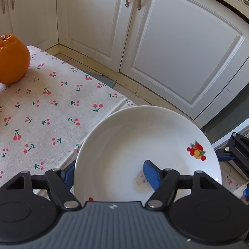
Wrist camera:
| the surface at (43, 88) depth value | 21 cm. |
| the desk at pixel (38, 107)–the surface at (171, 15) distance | 66 cm. |
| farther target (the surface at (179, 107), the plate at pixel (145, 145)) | The surface at (179, 107). |
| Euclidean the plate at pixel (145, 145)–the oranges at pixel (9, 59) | 25 cm. |
